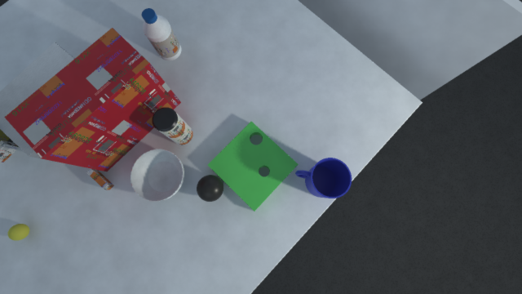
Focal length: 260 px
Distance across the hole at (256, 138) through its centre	1.3 inches
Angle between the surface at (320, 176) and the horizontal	0°
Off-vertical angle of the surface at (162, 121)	90°
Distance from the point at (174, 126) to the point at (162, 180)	6.8 inches
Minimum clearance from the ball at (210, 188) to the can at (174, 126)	4.0 inches
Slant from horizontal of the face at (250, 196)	0°
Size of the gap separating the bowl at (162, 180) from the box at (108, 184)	2.5 inches
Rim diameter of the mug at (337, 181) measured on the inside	3.1 inches
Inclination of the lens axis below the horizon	78°
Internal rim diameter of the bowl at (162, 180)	4.7 inches
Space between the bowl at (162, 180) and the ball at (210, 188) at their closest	1.3 inches
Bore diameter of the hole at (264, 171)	1.1 inches
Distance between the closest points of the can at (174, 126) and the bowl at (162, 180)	1.0 inches
